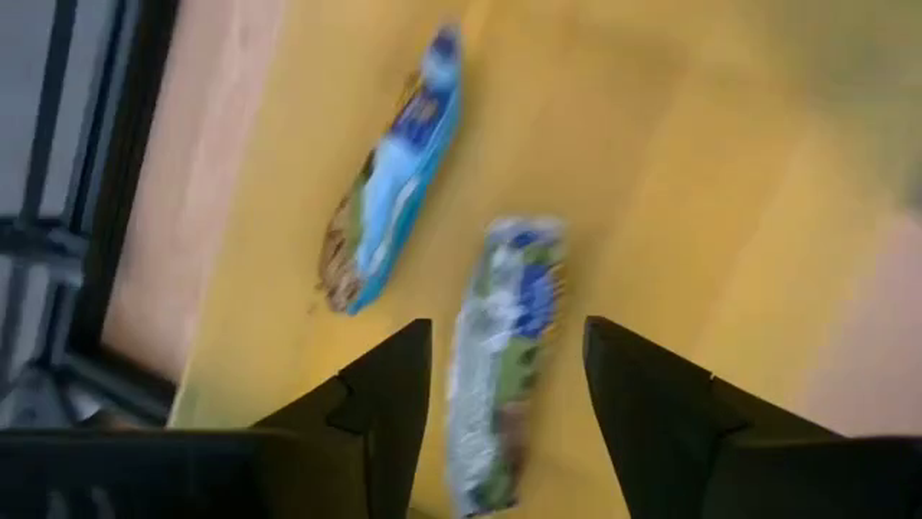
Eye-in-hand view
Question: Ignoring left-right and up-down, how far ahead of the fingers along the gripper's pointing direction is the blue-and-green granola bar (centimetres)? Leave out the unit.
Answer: 5.9

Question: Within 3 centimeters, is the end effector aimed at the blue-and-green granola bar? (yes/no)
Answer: no

